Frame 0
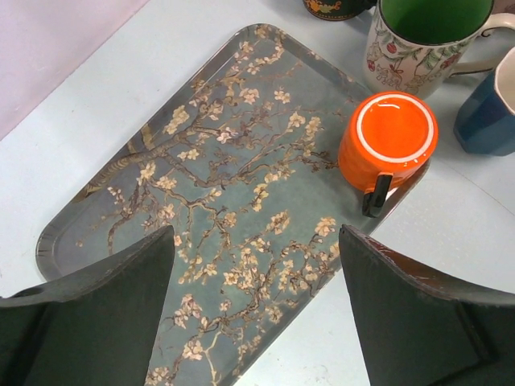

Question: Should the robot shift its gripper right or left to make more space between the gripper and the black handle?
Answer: left

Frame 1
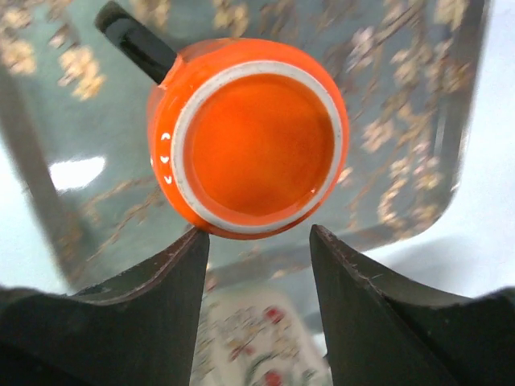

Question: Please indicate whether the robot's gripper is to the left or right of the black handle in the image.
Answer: right

